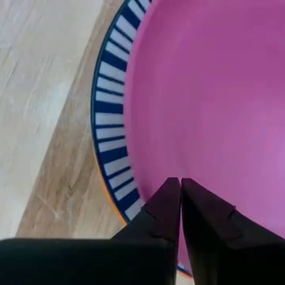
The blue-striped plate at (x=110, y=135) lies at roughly 13.5cm from the camera.
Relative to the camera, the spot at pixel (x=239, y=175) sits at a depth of 16.2cm.
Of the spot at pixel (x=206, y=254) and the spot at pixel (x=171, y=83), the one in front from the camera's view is the spot at pixel (x=206, y=254).
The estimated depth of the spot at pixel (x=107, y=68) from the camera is 13.6cm.
